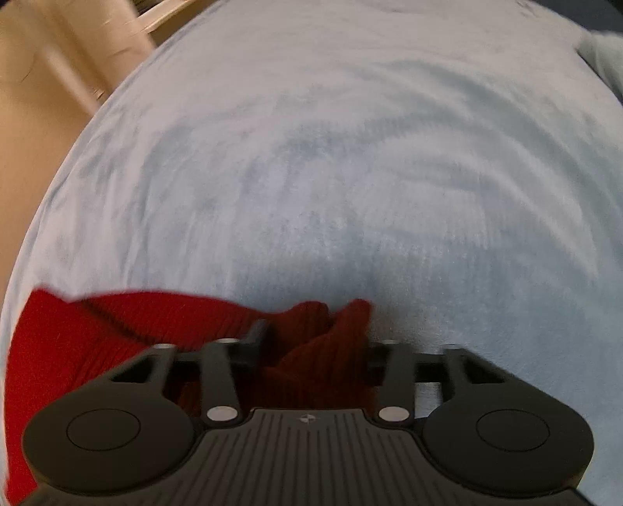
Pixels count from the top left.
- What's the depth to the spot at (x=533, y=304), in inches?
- Depth: 5.8 inches.
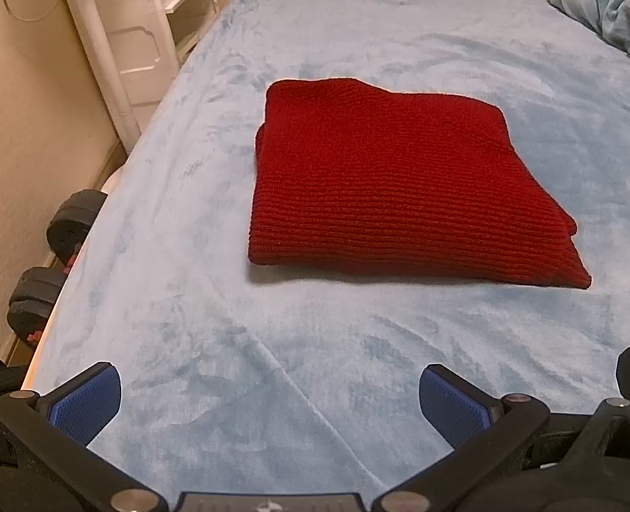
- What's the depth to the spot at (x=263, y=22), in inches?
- Depth: 32.4 inches.
